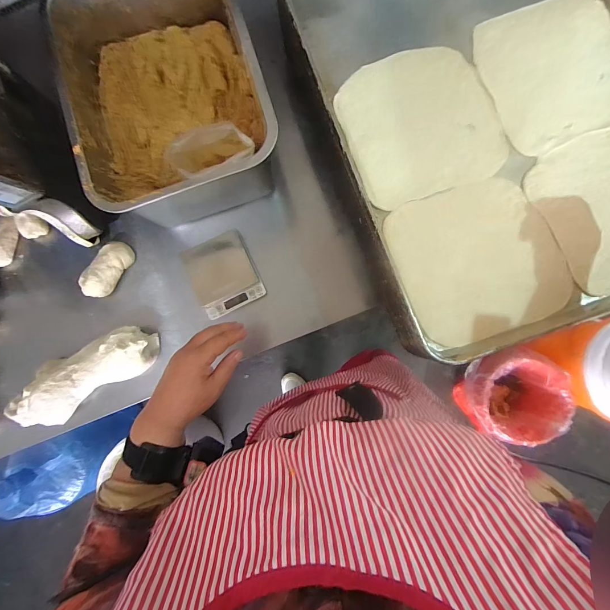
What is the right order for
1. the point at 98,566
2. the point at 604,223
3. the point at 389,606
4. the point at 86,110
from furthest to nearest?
the point at 86,110, the point at 604,223, the point at 98,566, the point at 389,606

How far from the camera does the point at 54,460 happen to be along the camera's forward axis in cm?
89.7

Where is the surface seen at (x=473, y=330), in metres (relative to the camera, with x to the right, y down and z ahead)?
(0.210, 0.031, 0.407)

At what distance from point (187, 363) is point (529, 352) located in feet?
3.658

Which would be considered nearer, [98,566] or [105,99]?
[98,566]

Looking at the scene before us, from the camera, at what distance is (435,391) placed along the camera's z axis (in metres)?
1.231

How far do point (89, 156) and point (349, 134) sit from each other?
35.2 centimetres

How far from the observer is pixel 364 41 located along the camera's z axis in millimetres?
454

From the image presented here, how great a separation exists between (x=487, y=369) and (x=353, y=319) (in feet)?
1.578

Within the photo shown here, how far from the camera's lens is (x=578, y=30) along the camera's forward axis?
427 mm

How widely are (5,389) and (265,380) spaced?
0.832 m

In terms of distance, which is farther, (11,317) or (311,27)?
(11,317)

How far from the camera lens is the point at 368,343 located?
125.9 centimetres

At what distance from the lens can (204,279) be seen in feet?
1.733

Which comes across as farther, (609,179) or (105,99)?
(105,99)

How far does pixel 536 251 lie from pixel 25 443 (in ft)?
2.837

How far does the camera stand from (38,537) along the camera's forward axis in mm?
1273

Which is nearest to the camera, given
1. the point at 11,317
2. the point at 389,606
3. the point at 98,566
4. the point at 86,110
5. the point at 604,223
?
the point at 389,606

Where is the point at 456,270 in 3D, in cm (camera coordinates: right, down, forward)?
(19.4, -4.4, 41.6)

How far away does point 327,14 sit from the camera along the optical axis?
0.449 metres

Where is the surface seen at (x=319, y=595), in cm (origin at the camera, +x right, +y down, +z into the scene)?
(0.8, 15.8, 17.4)

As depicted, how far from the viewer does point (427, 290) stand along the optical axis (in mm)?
415

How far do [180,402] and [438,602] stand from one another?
0.889 ft
